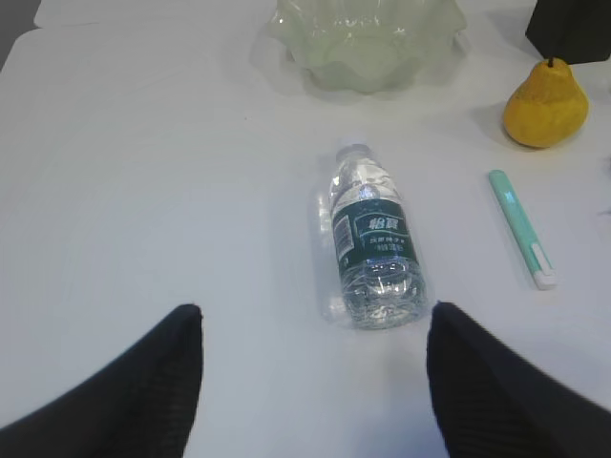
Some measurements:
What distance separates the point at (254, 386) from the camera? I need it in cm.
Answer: 33.3
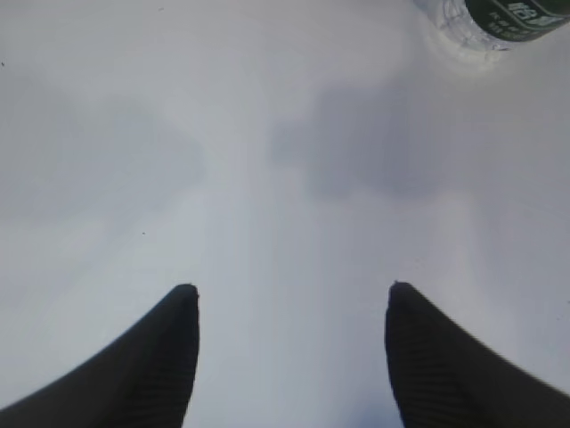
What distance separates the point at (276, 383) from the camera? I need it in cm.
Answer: 25.8
